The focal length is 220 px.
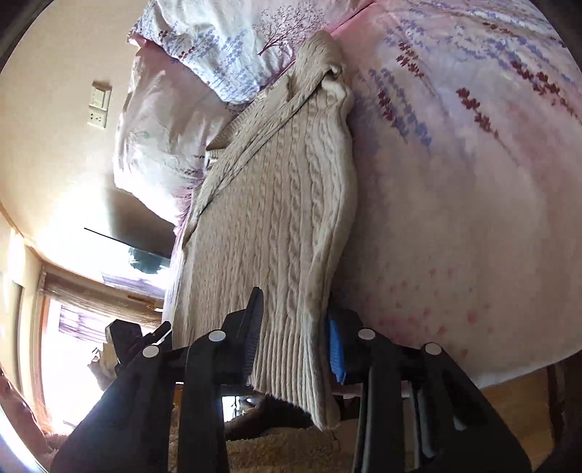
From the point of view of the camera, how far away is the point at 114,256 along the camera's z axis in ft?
3.735

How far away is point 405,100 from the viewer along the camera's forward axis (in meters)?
0.118

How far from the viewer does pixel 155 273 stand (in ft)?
4.727

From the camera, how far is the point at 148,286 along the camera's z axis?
1.826m

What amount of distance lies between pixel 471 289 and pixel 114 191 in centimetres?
118.6

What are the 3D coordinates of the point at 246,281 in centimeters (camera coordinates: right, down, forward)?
(-4.2, 4.2, 20.4)

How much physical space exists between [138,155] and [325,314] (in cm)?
63.5

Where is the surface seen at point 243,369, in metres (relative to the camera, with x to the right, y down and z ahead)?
(-0.016, 0.045, 0.065)

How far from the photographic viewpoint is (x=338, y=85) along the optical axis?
0.165 metres

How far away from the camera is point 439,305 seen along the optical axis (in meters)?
0.078

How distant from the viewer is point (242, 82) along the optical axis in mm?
356

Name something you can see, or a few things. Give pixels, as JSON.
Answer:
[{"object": "beige wall", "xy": [55, 120]}, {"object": "curtained window", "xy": [66, 328]}]

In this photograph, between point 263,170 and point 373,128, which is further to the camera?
point 263,170

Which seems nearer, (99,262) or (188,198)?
(188,198)

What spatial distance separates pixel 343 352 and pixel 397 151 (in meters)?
0.112

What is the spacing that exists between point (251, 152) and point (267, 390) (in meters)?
0.291

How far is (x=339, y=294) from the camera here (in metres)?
0.125

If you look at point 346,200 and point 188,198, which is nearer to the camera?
point 346,200
